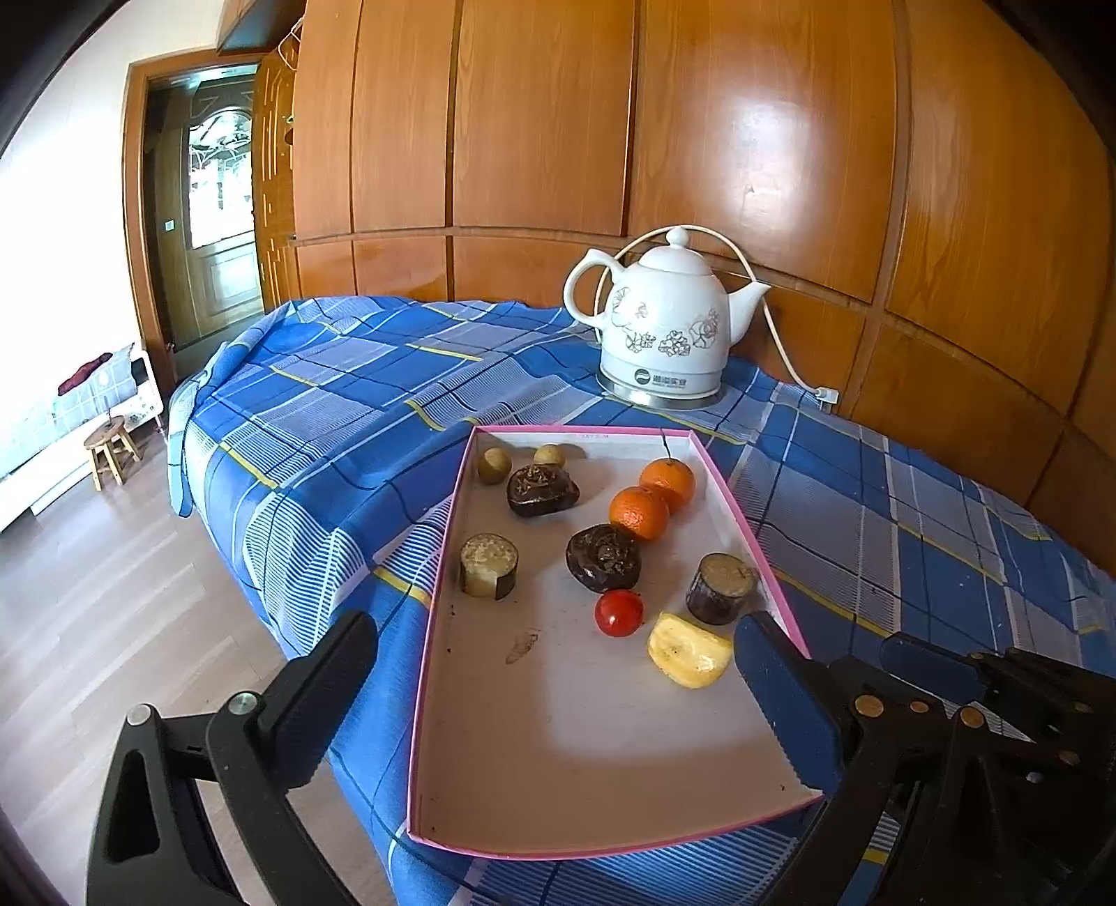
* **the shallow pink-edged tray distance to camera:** 17.1 centimetres
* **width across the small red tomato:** 2.6 centimetres
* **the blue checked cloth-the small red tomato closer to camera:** the small red tomato
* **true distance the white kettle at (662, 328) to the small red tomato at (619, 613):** 30.9 centimetres
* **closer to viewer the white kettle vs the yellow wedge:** the yellow wedge
